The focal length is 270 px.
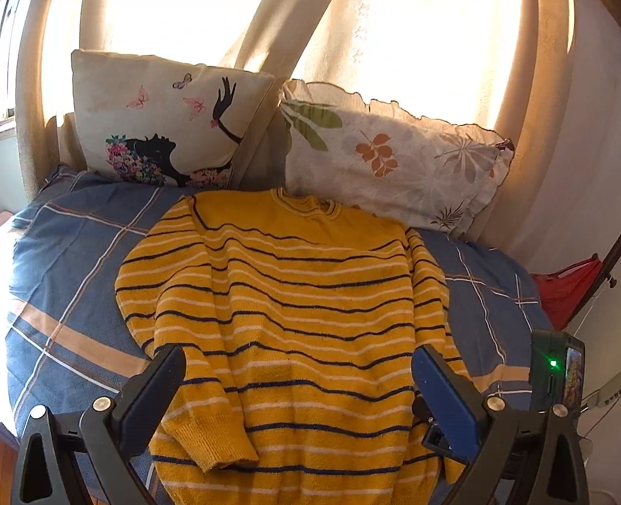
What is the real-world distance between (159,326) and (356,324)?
22.0cm

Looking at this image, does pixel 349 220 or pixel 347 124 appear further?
pixel 349 220

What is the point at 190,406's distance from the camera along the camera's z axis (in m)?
0.17

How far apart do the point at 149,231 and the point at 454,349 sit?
18.26 inches

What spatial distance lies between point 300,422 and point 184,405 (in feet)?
0.32

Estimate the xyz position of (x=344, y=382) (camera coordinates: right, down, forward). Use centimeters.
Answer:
(3.5, 12.8, 24.2)

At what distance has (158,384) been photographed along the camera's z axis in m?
0.08

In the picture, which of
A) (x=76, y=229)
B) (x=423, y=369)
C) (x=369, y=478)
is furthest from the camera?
(x=76, y=229)

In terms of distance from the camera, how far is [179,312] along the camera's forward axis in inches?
9.52

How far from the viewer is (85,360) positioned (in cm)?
19.5

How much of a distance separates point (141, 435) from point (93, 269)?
34.0 centimetres

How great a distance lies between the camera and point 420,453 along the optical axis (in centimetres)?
19.2

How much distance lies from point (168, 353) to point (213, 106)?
37.0 centimetres

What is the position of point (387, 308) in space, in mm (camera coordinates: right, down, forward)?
(95, 68, 317)

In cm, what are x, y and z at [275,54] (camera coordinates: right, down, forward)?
(-5.5, -33.9, 36.3)

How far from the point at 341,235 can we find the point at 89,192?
0.48 m

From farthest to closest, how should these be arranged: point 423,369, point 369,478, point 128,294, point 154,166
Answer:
point 154,166, point 128,294, point 369,478, point 423,369

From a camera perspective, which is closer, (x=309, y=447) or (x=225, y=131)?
(x=309, y=447)

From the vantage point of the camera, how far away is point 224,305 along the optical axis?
290 millimetres

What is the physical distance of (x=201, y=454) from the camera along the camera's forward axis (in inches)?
5.61

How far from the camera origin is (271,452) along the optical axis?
0.17 meters

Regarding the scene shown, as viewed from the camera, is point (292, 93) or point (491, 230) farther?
point (491, 230)

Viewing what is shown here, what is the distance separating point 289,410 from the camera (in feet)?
0.66
